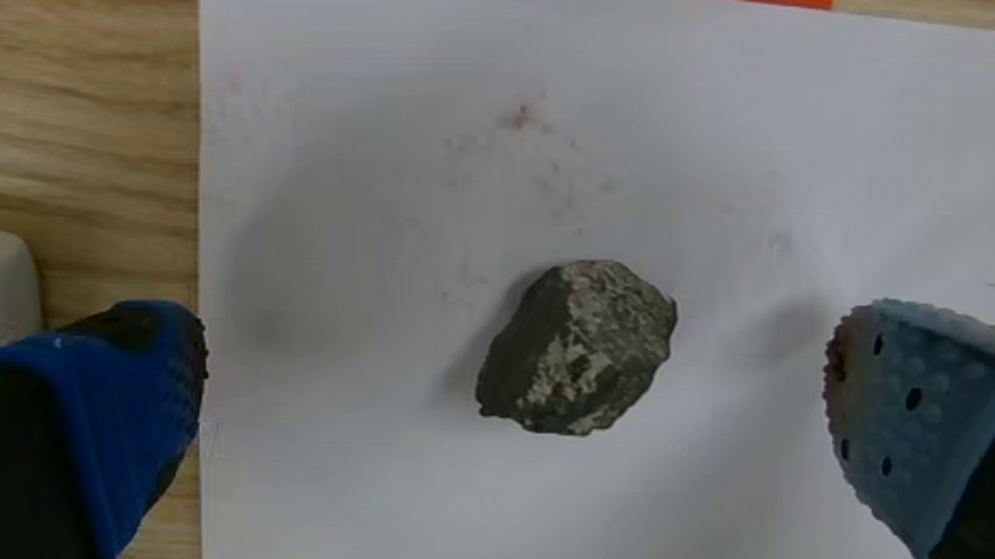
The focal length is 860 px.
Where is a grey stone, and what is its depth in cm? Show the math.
Position in the image: (579, 349)
Opposite edges: (515, 315), (640, 396)
Apparent size = √((640 − 515)² + (396 − 315)²) = 149 px
True size ≈ 1.9 cm
Distance = focal length × true size / apparent size = 860 × 1.9 / 149 = 11.0 cm
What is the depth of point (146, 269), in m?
0.122
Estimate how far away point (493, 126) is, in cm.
11.1
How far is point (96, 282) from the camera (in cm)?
12.3
